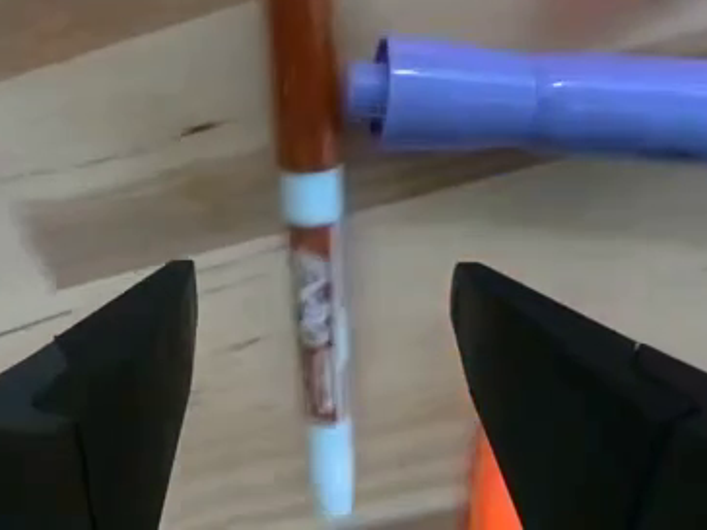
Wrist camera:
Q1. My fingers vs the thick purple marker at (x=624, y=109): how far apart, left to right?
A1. Right 4.5 cm

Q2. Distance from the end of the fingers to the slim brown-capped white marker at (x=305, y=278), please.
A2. Roughly 1.4 cm

